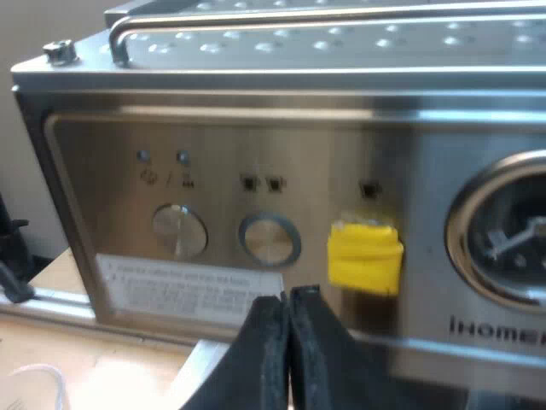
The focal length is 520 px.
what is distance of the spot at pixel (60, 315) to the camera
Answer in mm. 537 mm
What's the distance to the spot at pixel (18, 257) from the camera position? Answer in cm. 68.6 cm
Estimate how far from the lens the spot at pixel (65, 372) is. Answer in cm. 49.1 cm
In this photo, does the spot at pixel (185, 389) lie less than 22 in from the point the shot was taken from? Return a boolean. True
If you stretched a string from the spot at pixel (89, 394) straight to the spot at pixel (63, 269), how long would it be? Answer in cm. 21.6 cm
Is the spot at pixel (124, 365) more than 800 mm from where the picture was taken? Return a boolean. False
